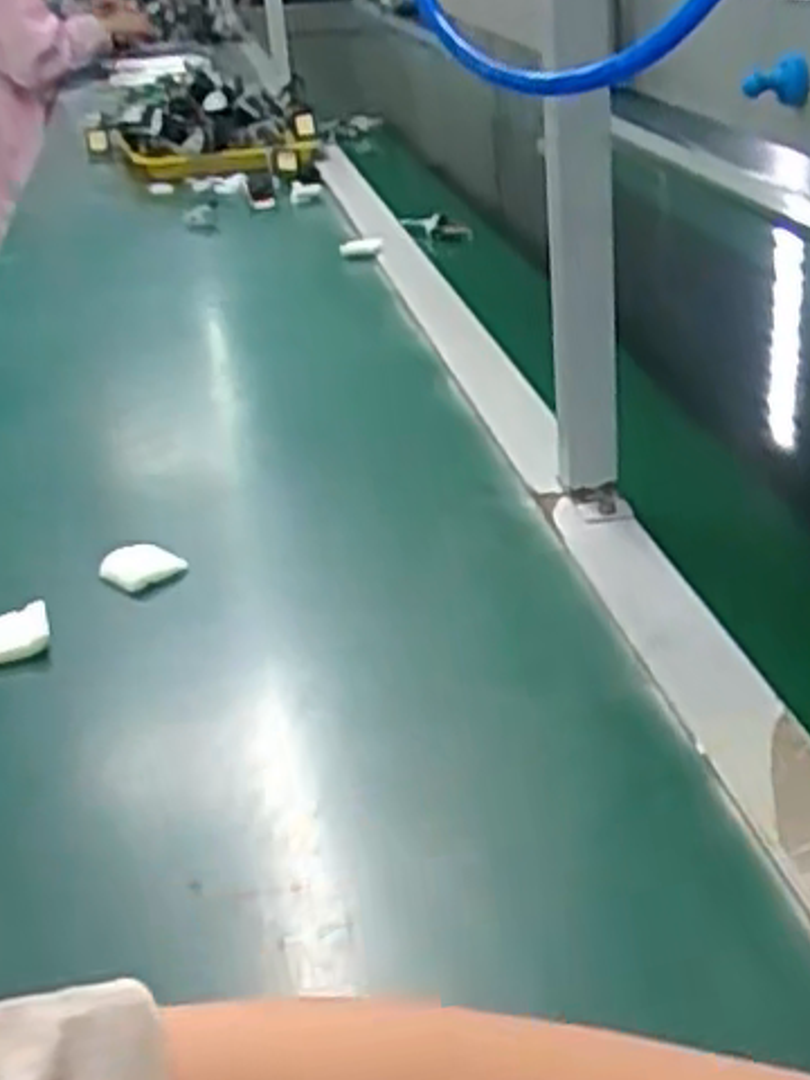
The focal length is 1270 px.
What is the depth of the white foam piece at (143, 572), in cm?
71.3
